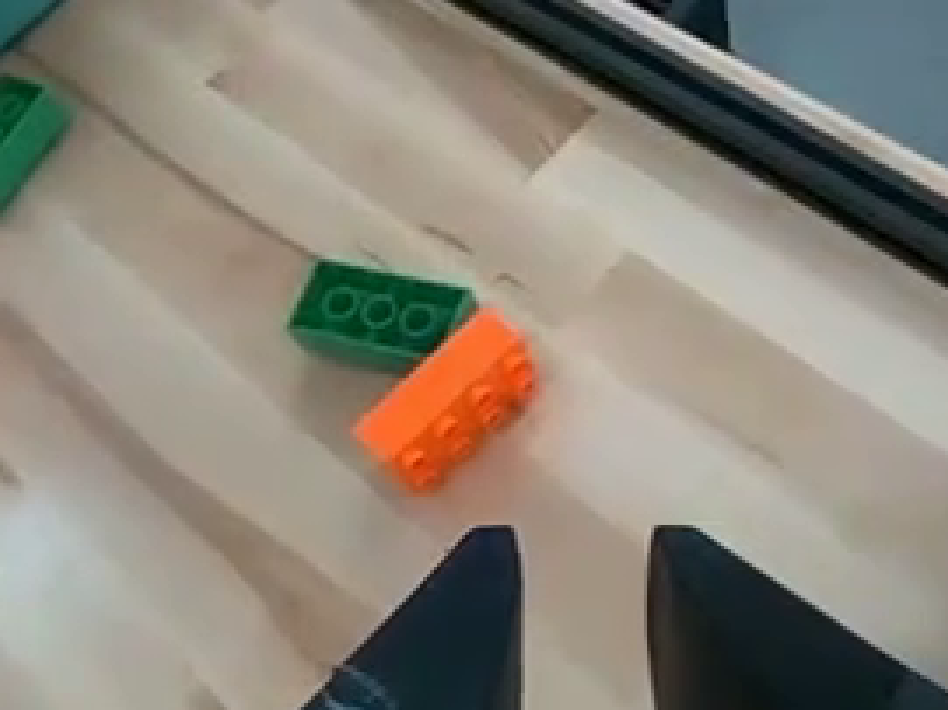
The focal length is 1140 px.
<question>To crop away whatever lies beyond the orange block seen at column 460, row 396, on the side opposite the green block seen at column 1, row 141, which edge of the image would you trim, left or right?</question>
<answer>right</answer>
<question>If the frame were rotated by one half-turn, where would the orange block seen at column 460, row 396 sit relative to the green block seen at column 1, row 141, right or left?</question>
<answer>left</answer>
